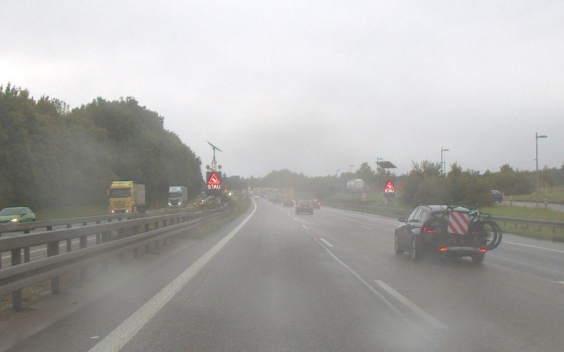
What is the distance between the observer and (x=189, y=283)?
49.2 feet

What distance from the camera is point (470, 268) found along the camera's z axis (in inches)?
635

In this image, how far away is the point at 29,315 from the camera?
10837 mm

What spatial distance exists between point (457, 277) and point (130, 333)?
29.3ft

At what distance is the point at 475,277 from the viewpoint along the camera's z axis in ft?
53.7

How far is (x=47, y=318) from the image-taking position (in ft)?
34.3

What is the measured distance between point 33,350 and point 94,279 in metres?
7.53

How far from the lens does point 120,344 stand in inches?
341

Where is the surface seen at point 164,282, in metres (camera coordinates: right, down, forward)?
(-2.19, 1.89, 14.94)

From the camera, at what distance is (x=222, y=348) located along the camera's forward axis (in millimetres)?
8412

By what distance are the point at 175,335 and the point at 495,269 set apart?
27.3ft

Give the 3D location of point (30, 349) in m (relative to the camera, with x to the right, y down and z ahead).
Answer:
(-2.60, 1.71, 8.31)

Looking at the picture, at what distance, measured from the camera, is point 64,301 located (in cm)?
1235

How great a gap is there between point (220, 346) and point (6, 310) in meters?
4.40

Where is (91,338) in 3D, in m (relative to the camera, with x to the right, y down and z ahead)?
(-2.13, 1.73, 8.98)

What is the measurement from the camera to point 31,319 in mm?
10428

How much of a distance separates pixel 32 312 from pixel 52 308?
482 millimetres
